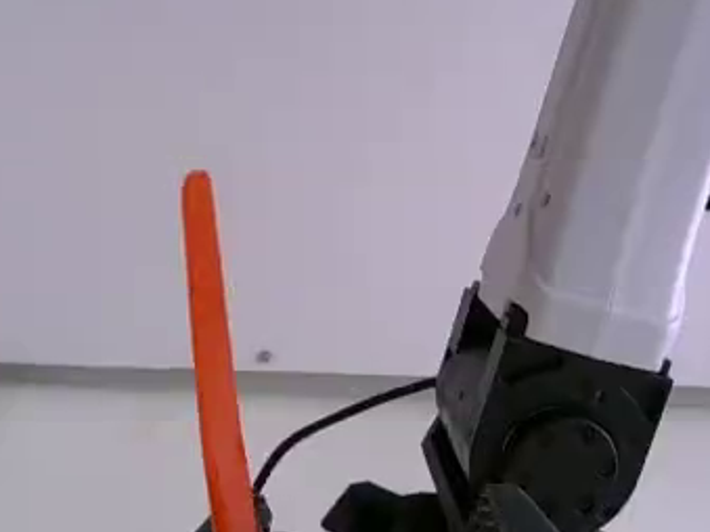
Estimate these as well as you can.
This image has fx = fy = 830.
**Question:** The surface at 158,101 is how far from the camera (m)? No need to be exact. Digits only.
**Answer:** 0.80

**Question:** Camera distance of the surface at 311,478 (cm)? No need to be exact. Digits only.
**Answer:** 82

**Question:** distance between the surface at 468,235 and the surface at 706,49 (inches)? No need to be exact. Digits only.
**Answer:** 25

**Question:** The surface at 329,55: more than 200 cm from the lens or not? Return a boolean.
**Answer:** False

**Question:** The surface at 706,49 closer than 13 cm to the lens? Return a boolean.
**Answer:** False

